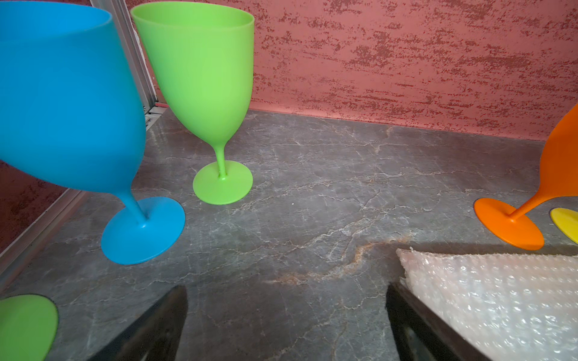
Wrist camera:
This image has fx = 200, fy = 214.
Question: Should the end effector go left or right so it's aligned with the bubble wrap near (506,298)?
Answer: Right

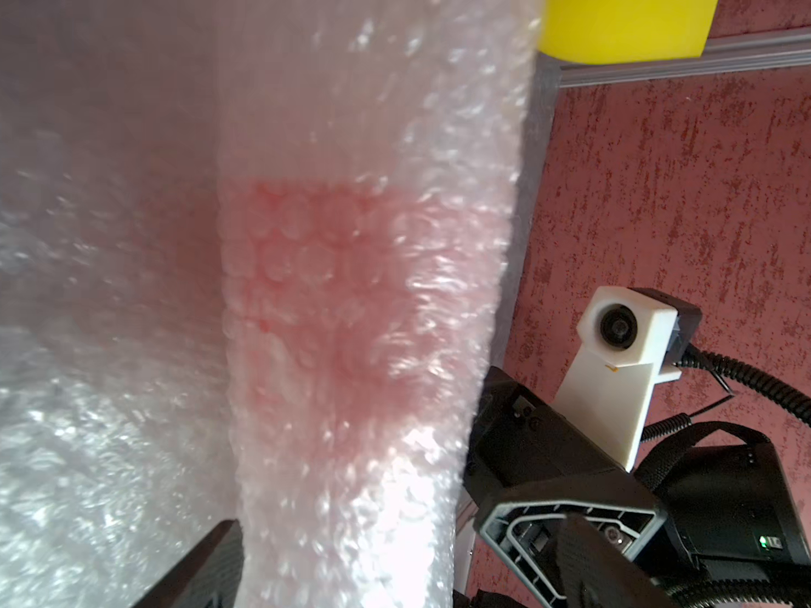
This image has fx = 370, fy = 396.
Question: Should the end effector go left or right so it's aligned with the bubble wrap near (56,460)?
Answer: Left

